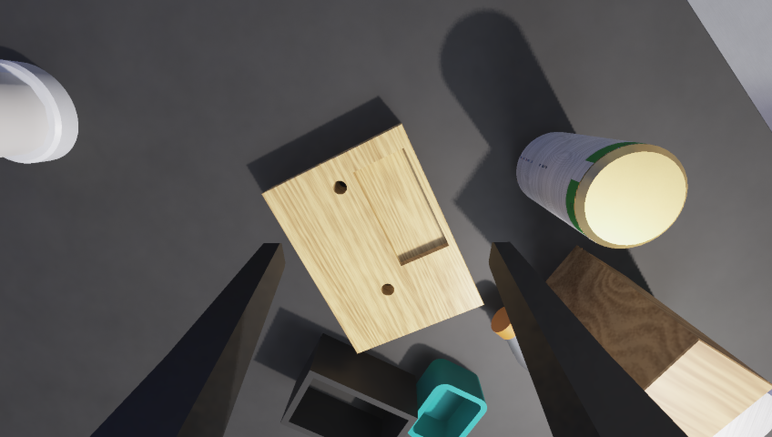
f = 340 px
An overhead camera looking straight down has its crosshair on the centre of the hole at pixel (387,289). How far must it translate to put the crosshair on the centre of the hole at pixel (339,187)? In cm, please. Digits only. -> 11
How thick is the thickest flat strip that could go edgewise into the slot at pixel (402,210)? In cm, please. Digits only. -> 5
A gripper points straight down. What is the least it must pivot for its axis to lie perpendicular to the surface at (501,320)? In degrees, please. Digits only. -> 90
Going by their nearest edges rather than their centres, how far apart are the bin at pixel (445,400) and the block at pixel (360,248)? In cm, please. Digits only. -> 6
